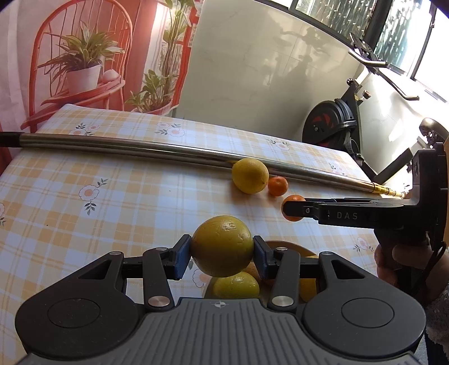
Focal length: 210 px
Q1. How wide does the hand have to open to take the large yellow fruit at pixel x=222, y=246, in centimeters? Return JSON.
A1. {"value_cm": 4.2}

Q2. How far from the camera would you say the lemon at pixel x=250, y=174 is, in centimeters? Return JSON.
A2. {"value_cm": 31.8}

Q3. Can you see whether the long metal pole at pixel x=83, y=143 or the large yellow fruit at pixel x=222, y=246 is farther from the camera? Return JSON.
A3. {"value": "long metal pole"}

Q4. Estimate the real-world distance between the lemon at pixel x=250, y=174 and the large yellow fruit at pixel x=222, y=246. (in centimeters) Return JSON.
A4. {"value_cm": 20.4}

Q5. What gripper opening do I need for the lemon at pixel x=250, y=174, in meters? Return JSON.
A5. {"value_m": 0.056}

